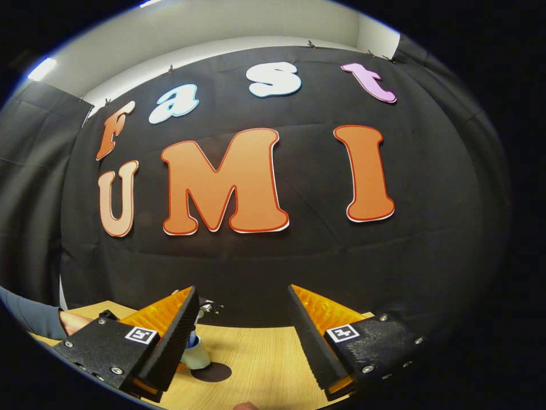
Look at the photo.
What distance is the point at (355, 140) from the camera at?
About 42.2 cm.
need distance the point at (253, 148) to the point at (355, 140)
Best guess: 27.4 cm.
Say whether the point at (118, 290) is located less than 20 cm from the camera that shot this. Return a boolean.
False
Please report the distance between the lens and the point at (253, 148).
43.9 cm, roughly.
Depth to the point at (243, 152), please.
It's about 44.0 cm away.
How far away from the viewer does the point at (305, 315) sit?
About 9.6 cm.
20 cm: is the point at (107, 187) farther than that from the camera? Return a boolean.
True
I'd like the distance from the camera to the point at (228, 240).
Roughly 42.4 cm.
